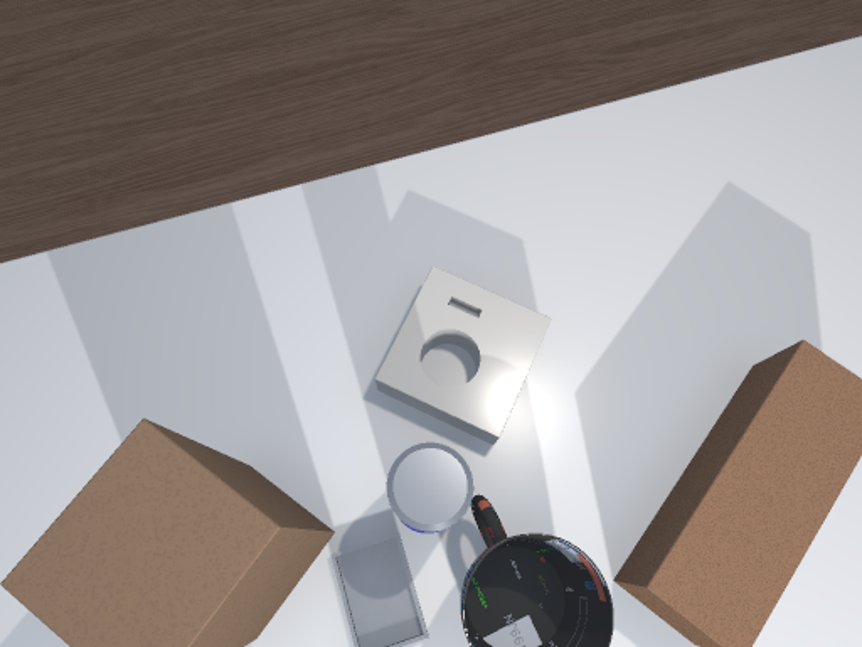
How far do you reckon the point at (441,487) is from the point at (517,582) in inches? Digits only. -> 6
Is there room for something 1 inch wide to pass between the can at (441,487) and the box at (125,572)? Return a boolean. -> true
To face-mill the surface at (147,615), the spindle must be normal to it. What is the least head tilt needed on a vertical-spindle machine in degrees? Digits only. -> 0
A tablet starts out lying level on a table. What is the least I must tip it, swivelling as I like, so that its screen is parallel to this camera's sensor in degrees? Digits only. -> 18
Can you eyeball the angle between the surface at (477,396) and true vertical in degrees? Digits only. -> 90
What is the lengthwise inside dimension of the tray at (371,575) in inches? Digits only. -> 3
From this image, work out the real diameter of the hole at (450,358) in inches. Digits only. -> 2
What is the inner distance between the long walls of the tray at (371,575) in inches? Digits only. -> 2
